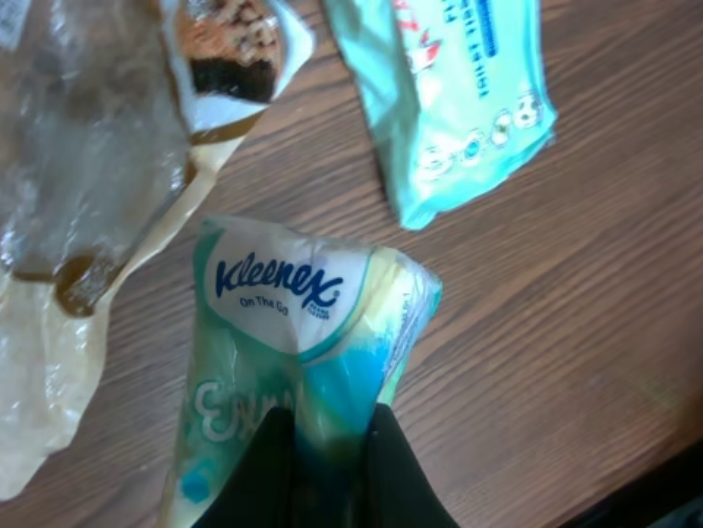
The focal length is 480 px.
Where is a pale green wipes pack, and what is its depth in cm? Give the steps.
Location: (443, 56)
Opposite edges: (366, 116), (541, 56)
Span in pixels = sqrt((541 - 366)^2 + (116 - 56)^2) = 185 px
Real span ≈ 6.5 cm
Distance = focal length * real span / span in pixels = 480 * 6.5 / 185 = 16.9 cm
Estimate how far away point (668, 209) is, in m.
0.25
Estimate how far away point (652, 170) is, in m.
0.24
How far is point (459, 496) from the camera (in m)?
0.28
